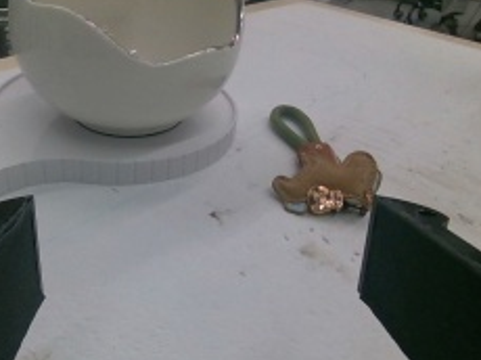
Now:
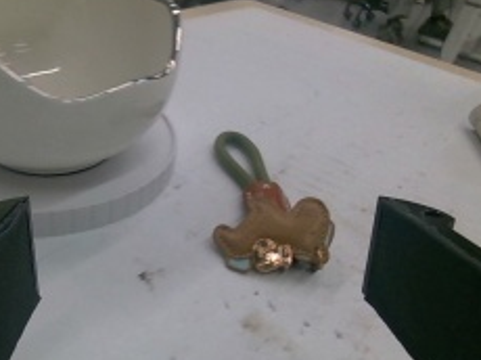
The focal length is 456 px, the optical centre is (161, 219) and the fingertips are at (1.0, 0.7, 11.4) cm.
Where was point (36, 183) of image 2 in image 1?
[120, 142]
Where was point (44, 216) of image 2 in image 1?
[130, 166]
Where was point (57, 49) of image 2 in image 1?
[137, 32]
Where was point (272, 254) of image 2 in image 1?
[325, 199]
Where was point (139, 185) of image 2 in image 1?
[207, 143]
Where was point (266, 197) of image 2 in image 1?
[319, 154]
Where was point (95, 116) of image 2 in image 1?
[174, 79]
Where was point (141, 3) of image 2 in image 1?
out of view
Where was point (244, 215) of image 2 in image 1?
[300, 169]
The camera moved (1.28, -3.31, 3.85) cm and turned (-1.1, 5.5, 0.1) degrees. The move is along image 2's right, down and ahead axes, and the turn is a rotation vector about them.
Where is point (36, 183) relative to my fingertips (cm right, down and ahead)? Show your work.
Match in image 1: (120, 142)
Lens distortion: small
Without the rotation = (120, 142) rotated by (1.1, -5.5, -0.1) degrees = (75, 132)
Parallax in y = 132 - 183 = -51 px
Pixels from centre = 132 - 219 = -87 px
Depth = (focal length × move down - pixels from centre × move ahead) / parallax = (456 × (-3.31) - (-87) × 3.85) / (-51) = (-1509.36 - (-334.95)) / (-51) = -1174.41 / (-51) = 23.0 cm
Right of the camera = (x - centre x) × depth / focal length = (36 - 161) × 23.0 / 456 = -6.3 cm
Down from the camera = (y - centre y) × depth / focal length = (183 - 219) × 23.0 / 456 = -1.8 cm
Offset = (right, down, depth) - fingertips = (-6.3, -1.8, 23.0) - (1.0, 0.7, 11.4) = (-7.3, -2.5, 11.6) cm
Between the fingers? no
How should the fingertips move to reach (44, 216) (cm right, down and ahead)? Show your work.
Match in image 1: (130, 166)
Lens distortion: small
Without the rotation = (130, 166) rotated by (1.1, -5.5, -0.1) degrees = (85, 157)
Parallax in y = 157 - 216 = -59 px
Pixels from centre = 157 - 219 = -62 px
Depth = (focal length × move down - pixels from centre × move ahead) / parallax = (456 × (-3.31) - (-62) × 3.85) / (-59) = (-1509.36 - (-238.7)) / (-59) = -1270.66 / (-59) = 21.5 cm
Right of the camera = (x - centre x) × depth / focal length = (44 - 161) × 21.5 / 456 = -5.5 cm
Down from the camera = (y - centre y) × depth / focal length = (216 - 219) × 21.5 / 456 = -0.1 cm
Offset = (right, down, depth) - fingertips = (-5.5, -0.1, 21.5) - (1.0, 0.7, 11.4) = (-6.5, -0.8, 10.1) cm
Between the fingers? no
